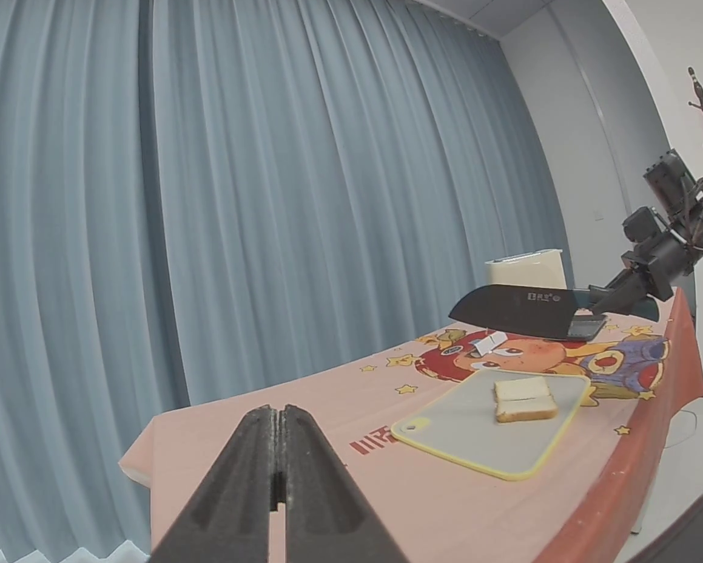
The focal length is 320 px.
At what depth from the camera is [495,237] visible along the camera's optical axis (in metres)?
2.06

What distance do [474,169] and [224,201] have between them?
164.2 cm

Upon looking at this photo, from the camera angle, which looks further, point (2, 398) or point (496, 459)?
point (2, 398)

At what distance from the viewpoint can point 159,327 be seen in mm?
933

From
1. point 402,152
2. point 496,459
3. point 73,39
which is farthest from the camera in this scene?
point 402,152

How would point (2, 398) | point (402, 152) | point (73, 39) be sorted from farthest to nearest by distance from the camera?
point (402, 152) → point (73, 39) → point (2, 398)

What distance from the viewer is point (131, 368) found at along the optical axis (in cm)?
86.8

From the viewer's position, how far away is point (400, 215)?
1.61 metres

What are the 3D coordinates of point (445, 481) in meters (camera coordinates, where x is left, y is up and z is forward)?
(-0.105, -0.203, 0.303)

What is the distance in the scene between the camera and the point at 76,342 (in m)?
0.78

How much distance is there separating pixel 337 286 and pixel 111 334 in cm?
90.1

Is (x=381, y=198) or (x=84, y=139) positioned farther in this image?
(x=381, y=198)

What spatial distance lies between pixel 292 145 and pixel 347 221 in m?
0.42

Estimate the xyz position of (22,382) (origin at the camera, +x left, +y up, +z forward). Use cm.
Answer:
(105.9, -38.7, 66.4)

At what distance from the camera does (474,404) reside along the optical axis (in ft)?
1.49

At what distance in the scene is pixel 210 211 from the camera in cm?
105.7

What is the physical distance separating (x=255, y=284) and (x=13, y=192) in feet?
3.23

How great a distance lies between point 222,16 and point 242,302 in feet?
4.51

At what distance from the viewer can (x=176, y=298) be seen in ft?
3.08

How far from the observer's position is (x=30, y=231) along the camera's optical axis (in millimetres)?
677

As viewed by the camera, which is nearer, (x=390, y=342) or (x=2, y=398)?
(x=2, y=398)

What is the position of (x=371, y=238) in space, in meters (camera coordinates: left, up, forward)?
(-0.097, 0.201, 1.504)

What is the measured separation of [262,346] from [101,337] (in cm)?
60.0
